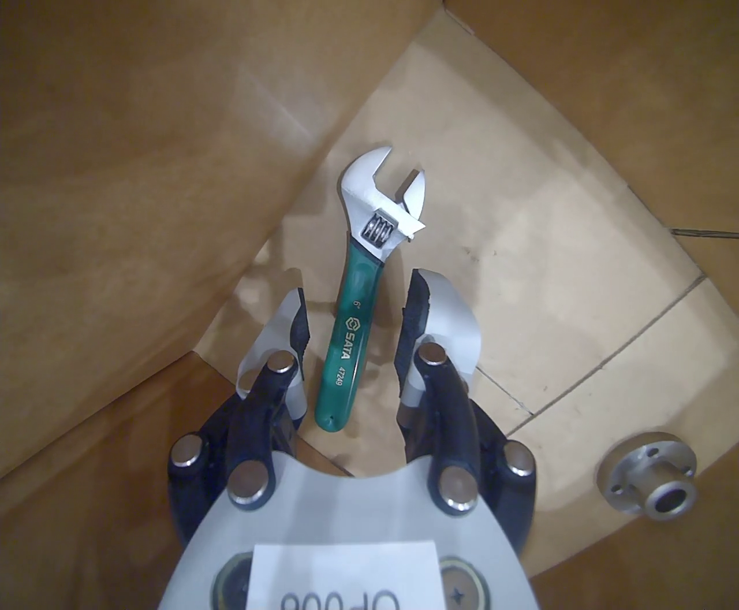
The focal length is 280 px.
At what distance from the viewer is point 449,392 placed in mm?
75

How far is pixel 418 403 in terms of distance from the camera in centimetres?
8.2

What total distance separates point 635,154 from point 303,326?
0.505 feet

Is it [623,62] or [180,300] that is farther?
[180,300]

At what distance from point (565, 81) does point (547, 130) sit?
0.022 m

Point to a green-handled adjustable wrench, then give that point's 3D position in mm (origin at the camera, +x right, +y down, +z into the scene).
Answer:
(354,289), at (-1, -4, 137)

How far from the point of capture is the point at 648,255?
12.0 centimetres

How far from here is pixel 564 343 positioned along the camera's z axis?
0.138 metres

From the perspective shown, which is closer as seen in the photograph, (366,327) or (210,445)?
(210,445)

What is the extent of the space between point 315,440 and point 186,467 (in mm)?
126

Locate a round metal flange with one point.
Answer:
(654, 479)

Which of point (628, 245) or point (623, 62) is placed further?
point (628, 245)

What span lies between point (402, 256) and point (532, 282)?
6.6 centimetres

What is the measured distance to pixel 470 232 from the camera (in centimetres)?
13.2

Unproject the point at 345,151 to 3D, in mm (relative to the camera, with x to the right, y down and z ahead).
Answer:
(-5, -71, 131)

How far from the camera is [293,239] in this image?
5.76 inches

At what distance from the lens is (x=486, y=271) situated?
0.445 feet

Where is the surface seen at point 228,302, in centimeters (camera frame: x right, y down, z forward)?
(-7.4, 0.3, 16.2)

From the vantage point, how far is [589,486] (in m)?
0.155
